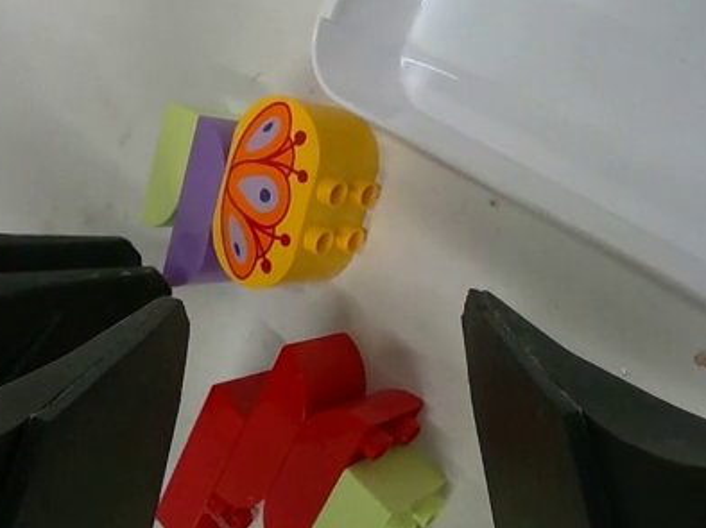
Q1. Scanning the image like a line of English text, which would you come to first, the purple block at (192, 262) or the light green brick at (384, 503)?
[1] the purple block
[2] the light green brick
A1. [1]

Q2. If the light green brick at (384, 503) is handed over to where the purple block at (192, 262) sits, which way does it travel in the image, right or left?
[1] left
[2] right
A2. [1]

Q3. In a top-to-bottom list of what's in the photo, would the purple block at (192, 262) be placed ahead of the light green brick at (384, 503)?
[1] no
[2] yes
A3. [2]

